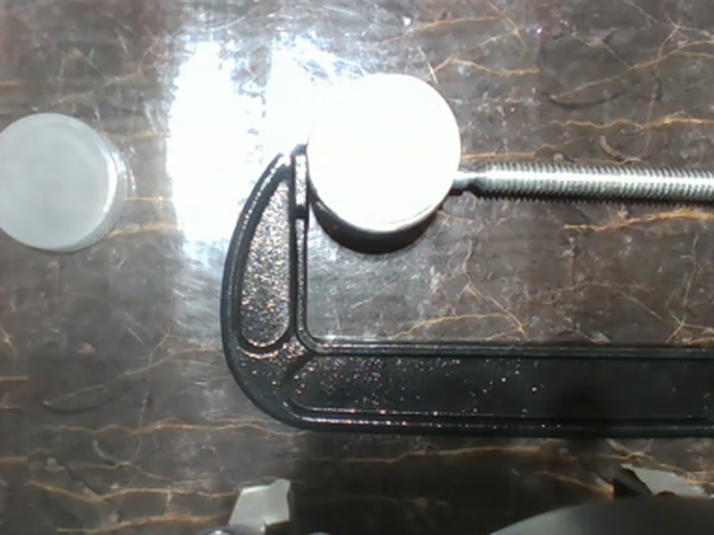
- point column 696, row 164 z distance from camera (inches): 17
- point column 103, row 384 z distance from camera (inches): 16
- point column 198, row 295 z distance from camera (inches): 16
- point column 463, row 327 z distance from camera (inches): 17
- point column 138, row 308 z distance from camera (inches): 16
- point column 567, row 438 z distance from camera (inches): 17
